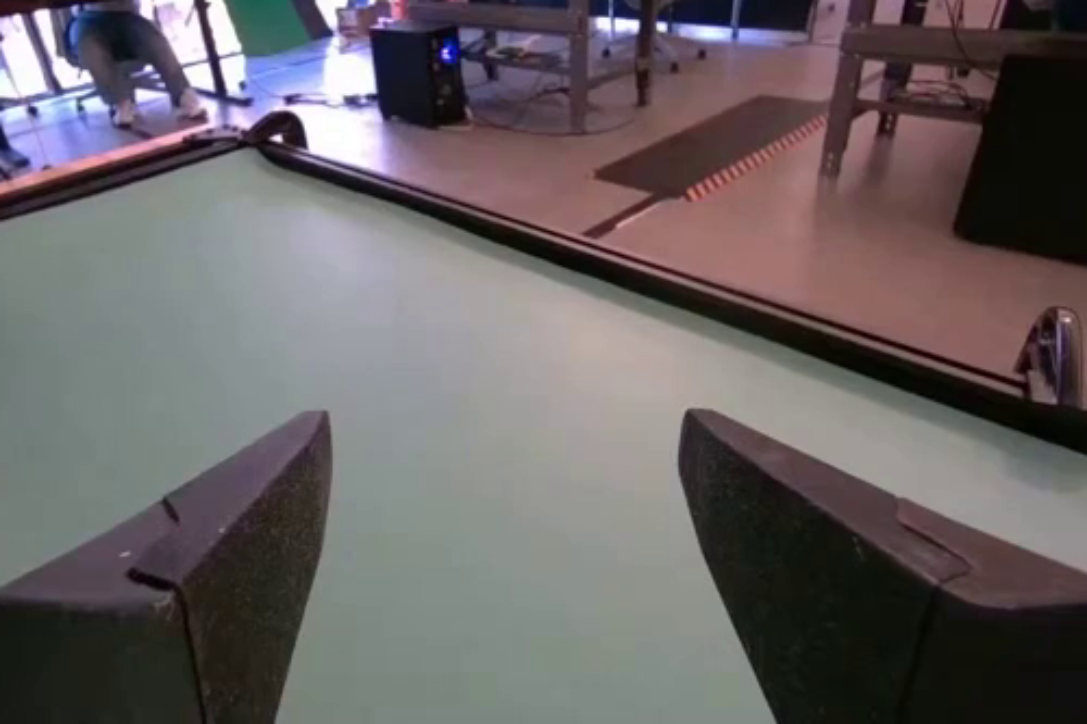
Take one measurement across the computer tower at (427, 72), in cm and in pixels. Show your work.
True span ~ 40.6 cm
Endpoints: (376, 78), (459, 69)
Span in the image = sqrt((459 - 376)**2 + (78 - 69)**2) = 83 px
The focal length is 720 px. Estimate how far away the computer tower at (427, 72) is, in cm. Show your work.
Distance from the camera = focal length * true span / span in the image = 720 * 40.6 / 83 = 352.2 cm
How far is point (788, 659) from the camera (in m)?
0.083
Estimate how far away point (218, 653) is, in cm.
6.7
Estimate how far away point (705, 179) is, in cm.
252.1
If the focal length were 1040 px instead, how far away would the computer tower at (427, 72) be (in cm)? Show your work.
Distance from the camera = focal length * true span / span in the image = 1040 * 40.6 / 83 = 508.7 cm
